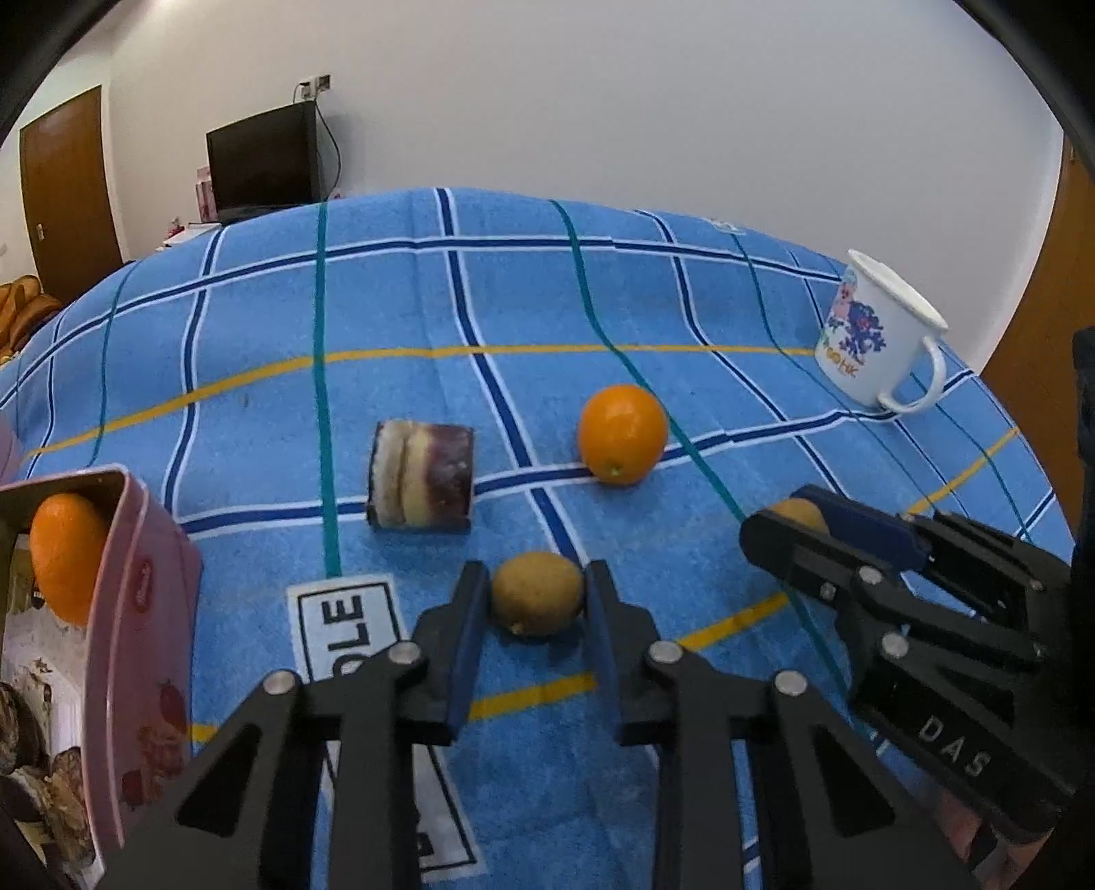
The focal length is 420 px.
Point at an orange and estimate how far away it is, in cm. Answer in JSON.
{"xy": [621, 433], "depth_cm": 15.0}
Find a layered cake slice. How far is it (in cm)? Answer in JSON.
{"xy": [423, 476], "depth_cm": 12.0}
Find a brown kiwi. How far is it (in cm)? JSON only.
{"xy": [539, 593], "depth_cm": 10.8}
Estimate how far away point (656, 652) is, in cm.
7.7
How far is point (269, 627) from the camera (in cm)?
10.6
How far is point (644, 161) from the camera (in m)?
0.895
